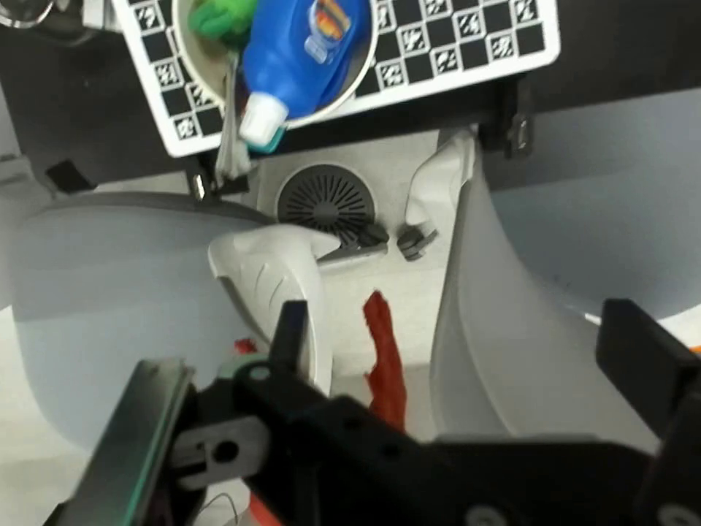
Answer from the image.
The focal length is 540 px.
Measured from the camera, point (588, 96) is 43.6cm away.
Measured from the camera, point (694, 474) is 7.5cm away.
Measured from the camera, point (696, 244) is 71.8cm away.
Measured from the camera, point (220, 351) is 86.1cm away.
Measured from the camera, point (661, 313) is 75.2cm away.
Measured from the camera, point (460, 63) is 38.5cm away.
